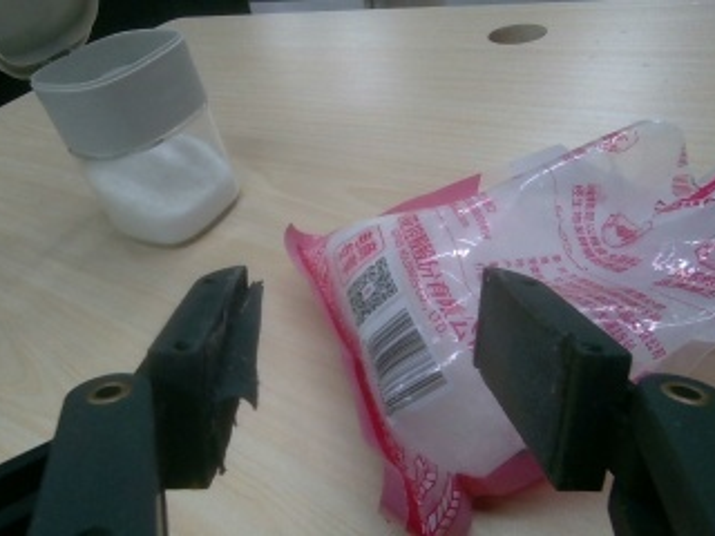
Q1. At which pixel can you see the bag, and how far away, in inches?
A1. (541, 255), 7 in

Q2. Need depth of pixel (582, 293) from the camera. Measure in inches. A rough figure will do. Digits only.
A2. 6

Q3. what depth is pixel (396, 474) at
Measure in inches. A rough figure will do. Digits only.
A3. 6

